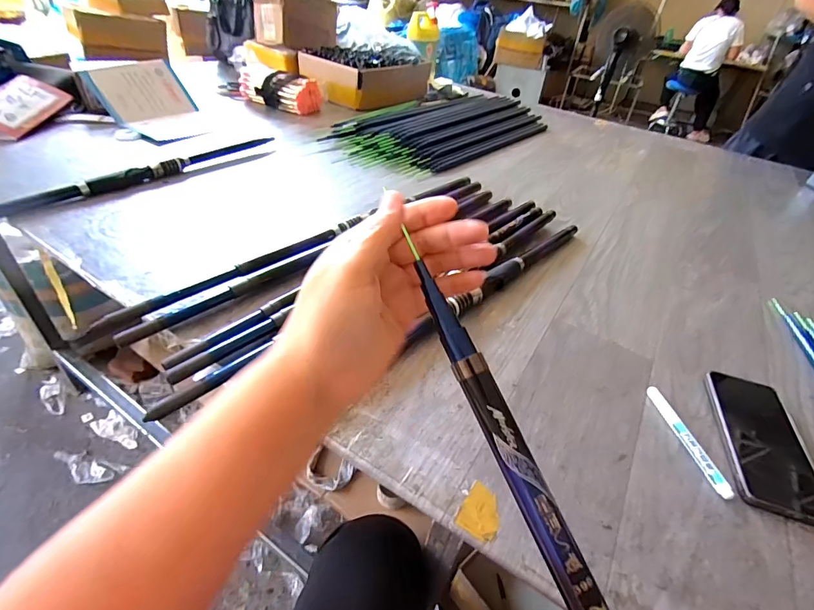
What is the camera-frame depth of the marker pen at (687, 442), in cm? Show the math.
Edge pixels: (647, 388), (731, 499)
Actual size parallel to the image plane ≈ 13.9 cm
Apparent size = √((731 − 647)² + (499 − 388)²) = 139 px
Focal length ≈ 410 px
Depth = focal length × actual size / apparent size = 410 × 13.9 / 139 = 41.0 cm
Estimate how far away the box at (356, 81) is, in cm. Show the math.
Edge pixels: (299, 72), (428, 84)
Actual size parallel to the image plane ≈ 42.1 cm
Apparent size = √((428 − 299)² + (84 − 72)²) = 130 px
Depth = focal length × actual size / apparent size = 410 × 42.1 / 130 = 132.8 cm
